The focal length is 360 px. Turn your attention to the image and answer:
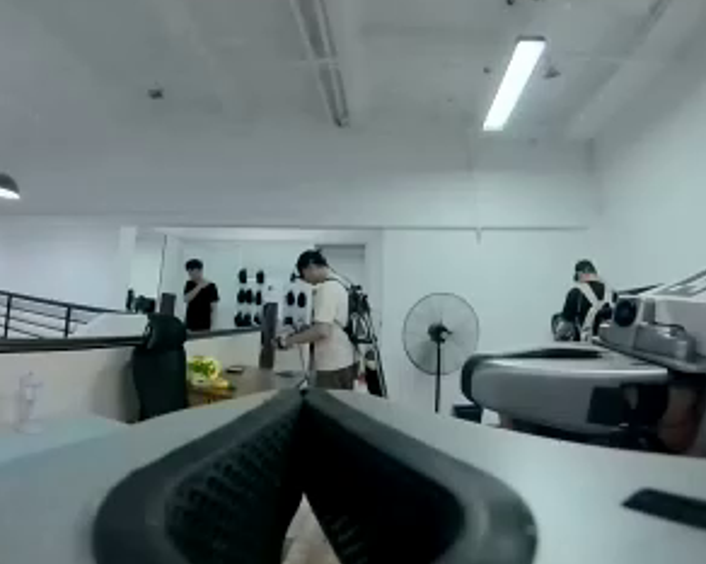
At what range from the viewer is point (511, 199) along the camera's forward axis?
12.384 feet

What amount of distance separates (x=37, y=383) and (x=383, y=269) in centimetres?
325.8

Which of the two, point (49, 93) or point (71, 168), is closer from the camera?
point (49, 93)

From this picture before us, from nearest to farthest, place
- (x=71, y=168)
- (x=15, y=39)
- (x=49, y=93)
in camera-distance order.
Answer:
(x=15, y=39) → (x=49, y=93) → (x=71, y=168)

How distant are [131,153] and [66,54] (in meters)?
1.612

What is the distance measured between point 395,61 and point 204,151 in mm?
2492

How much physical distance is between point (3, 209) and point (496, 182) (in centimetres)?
697.4

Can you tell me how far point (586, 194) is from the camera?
3739 millimetres

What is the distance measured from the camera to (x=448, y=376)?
12.152 ft

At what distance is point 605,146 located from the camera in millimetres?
3507

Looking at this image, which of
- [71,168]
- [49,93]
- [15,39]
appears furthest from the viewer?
[71,168]

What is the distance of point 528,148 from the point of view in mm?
3783

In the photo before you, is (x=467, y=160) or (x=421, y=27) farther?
(x=467, y=160)

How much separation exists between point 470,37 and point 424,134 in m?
1.340

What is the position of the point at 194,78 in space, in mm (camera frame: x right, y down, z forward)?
(-1635, -2101, 3173)

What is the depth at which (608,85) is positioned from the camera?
2783mm

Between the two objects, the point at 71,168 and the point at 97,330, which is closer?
the point at 97,330

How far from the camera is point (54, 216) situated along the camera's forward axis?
13.409 feet

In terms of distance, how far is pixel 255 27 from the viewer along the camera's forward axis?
8.338 ft

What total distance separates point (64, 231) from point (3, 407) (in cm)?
483.0

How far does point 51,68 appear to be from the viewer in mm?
2641

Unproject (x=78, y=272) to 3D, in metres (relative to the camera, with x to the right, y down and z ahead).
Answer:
(-3.860, 0.004, 4.334)

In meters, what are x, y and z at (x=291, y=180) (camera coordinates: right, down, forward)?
(-0.681, -1.131, 3.913)
